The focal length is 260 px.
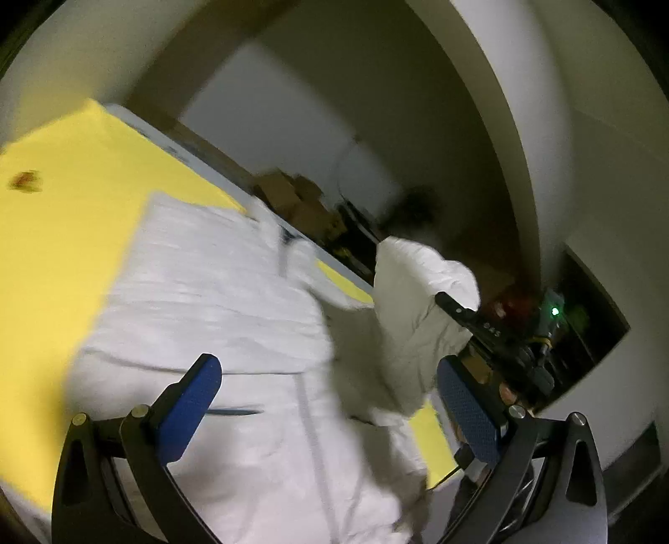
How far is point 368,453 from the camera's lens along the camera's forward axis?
35.5 cm

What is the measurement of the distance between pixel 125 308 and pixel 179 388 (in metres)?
0.20

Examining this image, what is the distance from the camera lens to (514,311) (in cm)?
171.3

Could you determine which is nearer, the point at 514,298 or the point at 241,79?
the point at 241,79

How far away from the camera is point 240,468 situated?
205 mm

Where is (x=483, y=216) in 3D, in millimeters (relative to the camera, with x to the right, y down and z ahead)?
(1728, -717, 2457)

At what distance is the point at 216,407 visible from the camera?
25.0cm

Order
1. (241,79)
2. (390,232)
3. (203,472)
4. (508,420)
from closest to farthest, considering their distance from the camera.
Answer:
(508,420), (203,472), (241,79), (390,232)

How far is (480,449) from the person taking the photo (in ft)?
0.21

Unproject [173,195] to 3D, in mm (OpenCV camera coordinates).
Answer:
(-337, -185, 472)

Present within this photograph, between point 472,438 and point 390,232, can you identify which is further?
point 390,232

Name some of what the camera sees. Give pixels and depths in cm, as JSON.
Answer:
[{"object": "table", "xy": [173, 147], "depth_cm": 58.9}]

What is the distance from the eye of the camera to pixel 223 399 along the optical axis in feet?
0.86

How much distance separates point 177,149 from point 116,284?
576mm

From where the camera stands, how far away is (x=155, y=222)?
0.31 meters

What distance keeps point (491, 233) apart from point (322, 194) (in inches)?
72.40

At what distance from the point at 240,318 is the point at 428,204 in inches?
76.73

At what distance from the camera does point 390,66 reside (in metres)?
1.42
